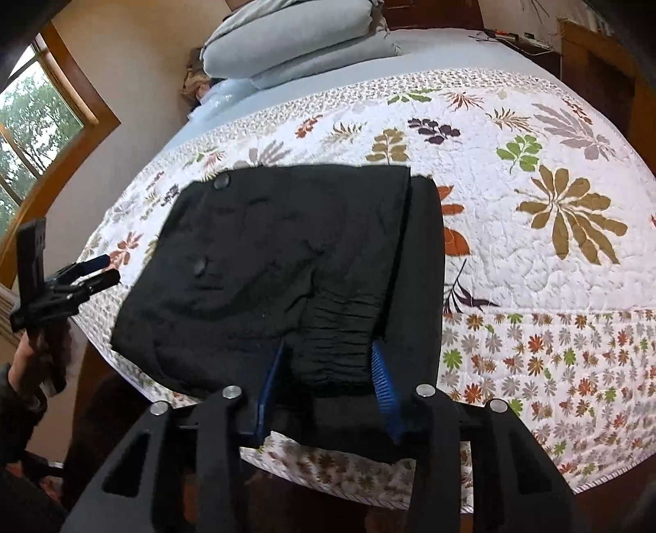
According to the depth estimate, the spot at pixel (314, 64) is sixty-seven centimetres from the camera.
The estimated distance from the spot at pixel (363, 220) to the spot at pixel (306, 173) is seven centimetres.
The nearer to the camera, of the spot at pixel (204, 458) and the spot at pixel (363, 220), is the spot at pixel (204, 458).
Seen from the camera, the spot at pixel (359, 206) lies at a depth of seventeen centimetres.
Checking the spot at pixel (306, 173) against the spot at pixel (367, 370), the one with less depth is the spot at pixel (367, 370).
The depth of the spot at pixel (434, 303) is fifteen centimetres.
